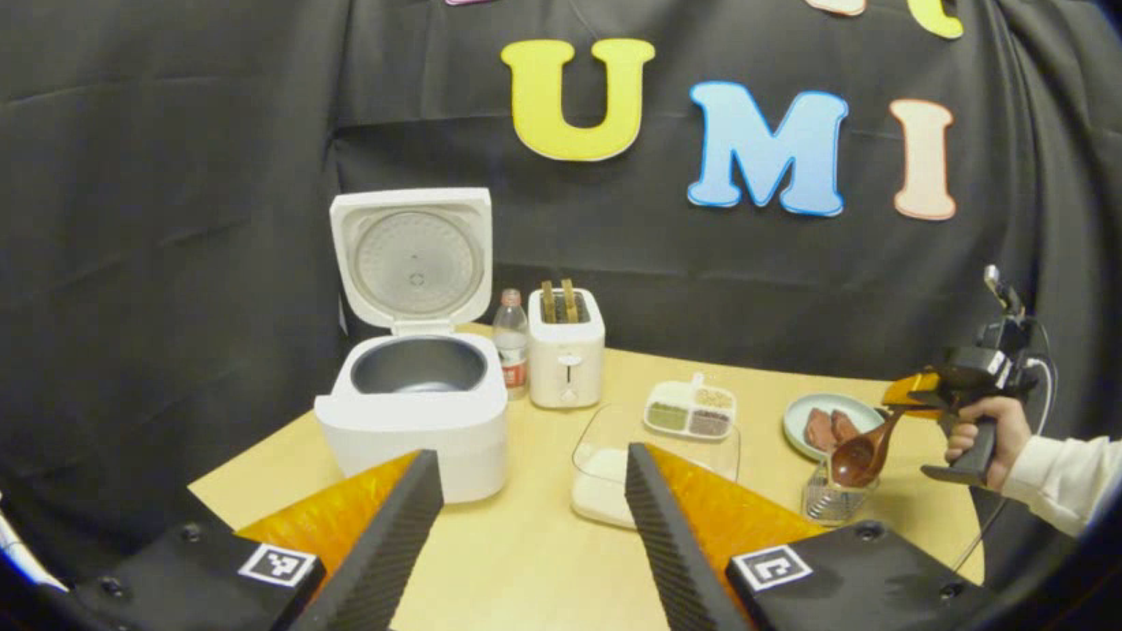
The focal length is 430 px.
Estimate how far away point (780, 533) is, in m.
0.076
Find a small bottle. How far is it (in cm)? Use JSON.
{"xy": [512, 343], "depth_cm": 77.8}
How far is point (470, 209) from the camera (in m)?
0.653
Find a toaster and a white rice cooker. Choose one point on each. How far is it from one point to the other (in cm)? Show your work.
Toaster: pixel (565, 348), depth: about 72.4 cm
White rice cooker: pixel (415, 410), depth: about 48.6 cm
Difference across the image: about 19.9 cm
Depth difference = 72.4 - 48.6 = 23.8 cm
Total distance = sqrt(difference across the image^2 + depth difference^2) = sqrt(19.9^2 + 23.8^2) = 31.0 cm
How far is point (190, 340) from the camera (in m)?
0.757
